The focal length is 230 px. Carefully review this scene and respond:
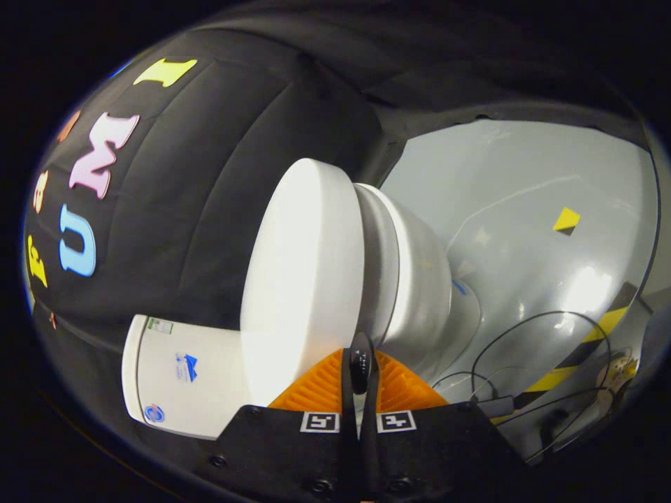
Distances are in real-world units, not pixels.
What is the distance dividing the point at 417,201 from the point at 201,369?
71.7 cm

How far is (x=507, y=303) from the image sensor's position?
0.319m

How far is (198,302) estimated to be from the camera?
78.2 cm

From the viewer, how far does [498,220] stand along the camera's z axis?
0.390m

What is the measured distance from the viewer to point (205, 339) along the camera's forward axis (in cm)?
39.5

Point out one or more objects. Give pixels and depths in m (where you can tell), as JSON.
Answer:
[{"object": "toilet lid", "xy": [300, 279]}, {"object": "glossy grey floor", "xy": [535, 208], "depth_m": 0.320}, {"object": "white cistern", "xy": [182, 377]}]

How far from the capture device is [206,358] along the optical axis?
35.5 cm

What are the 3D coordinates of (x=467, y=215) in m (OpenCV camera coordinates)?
(0.303, -0.100, 0.465)

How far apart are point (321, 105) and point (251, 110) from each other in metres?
0.257

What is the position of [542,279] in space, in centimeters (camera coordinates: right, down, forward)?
(35.7, 5.2, 27.4)

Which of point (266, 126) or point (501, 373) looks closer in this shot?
point (501, 373)

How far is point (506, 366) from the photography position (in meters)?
0.263

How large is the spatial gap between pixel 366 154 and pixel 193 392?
101.5 cm

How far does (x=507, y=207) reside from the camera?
37.7 cm

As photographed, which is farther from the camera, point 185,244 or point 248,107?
point 185,244

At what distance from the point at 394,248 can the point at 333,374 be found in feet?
0.353

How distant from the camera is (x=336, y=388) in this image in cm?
9.2

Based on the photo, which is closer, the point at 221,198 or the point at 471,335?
the point at 471,335
